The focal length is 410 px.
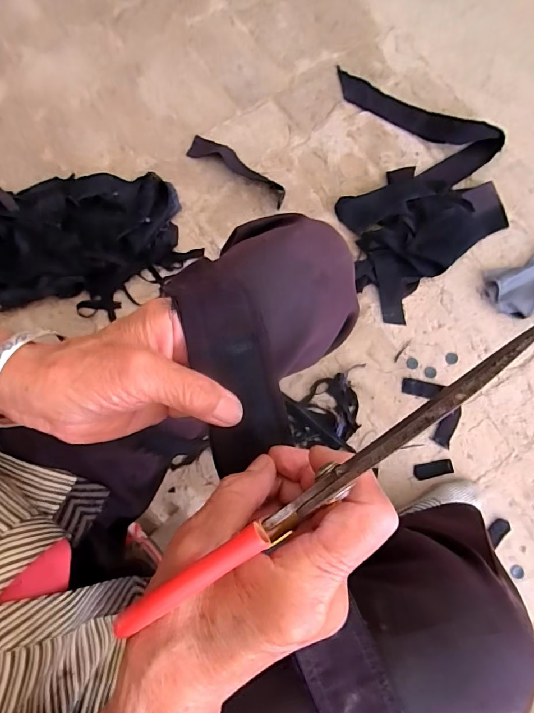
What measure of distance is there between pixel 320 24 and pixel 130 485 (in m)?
1.00

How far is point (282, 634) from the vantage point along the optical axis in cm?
14.3

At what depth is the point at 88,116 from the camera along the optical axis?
2.734 feet

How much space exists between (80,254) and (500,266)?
0.79 meters

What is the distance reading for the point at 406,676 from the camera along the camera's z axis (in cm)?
24.9

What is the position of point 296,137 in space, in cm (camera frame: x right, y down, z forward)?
(6.1, -45.2, 84.5)

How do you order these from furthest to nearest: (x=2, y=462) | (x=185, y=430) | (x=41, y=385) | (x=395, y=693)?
(x=185, y=430) > (x=2, y=462) > (x=395, y=693) > (x=41, y=385)

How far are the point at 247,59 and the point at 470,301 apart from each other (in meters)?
0.69

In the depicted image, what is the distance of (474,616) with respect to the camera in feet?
0.87

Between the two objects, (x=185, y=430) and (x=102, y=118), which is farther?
(x=102, y=118)

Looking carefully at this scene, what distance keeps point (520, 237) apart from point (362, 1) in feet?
2.03

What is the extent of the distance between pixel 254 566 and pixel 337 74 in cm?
99.7

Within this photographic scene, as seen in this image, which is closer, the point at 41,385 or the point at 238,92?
the point at 41,385

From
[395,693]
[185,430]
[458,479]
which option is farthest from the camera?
[458,479]

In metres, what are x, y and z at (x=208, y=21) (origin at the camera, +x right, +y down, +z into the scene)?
(-0.125, -0.723, 0.883)

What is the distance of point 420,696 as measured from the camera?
0.25 meters

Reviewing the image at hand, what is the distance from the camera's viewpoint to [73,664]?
0.911ft

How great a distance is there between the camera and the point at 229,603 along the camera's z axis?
6.05 inches

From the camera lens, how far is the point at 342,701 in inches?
9.83

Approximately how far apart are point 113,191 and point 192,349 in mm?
671

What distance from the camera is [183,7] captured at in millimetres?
875

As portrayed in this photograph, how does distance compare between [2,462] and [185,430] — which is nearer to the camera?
[2,462]

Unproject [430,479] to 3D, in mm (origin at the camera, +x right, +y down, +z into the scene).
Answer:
(288, 217, 720)
